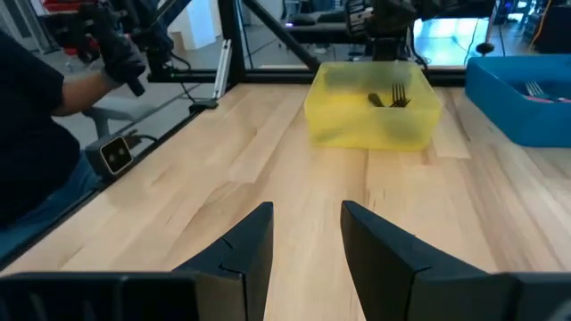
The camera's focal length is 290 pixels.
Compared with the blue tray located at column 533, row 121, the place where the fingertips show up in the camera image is lower.
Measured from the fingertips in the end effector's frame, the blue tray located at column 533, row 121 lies 31.4 cm right, 2.6 cm down and 27.2 cm forward.
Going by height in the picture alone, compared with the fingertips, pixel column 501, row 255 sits lower.
